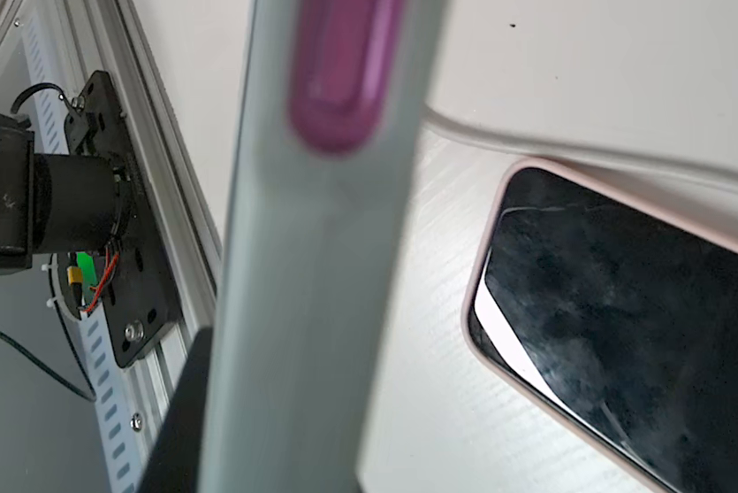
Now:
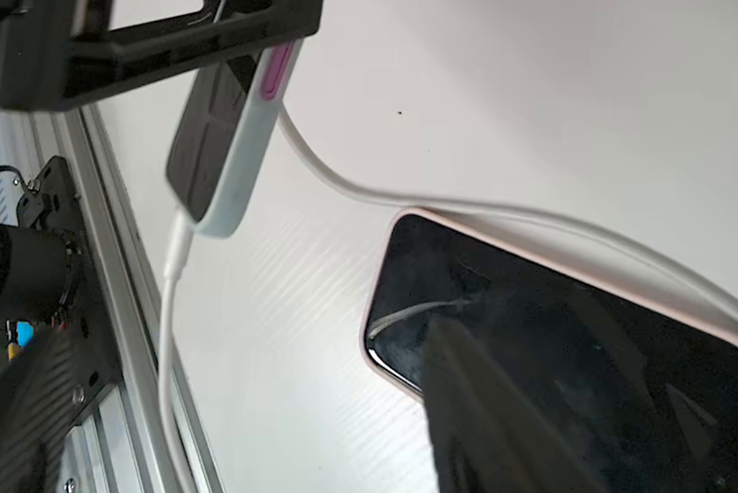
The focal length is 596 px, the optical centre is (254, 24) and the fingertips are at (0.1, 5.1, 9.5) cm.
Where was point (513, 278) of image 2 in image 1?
[688, 268]
